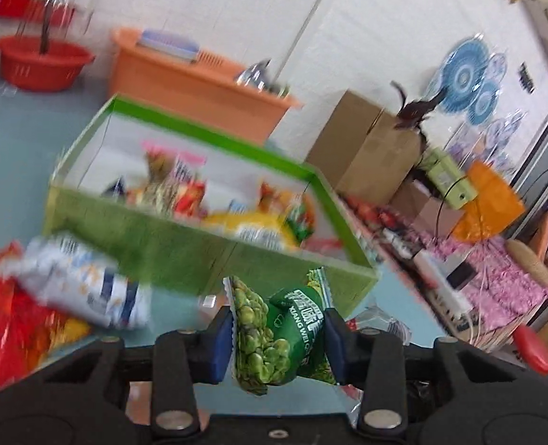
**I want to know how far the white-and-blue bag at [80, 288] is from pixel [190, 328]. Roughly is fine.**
~0.10m.

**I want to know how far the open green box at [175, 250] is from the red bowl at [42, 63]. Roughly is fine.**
~0.38m.

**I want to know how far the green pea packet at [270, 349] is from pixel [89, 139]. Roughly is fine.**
~0.26m.

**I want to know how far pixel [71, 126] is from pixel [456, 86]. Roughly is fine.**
~1.18m.

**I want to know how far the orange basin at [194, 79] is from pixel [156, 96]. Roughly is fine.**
~0.06m.

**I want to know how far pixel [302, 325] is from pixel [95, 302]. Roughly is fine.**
~0.12m.

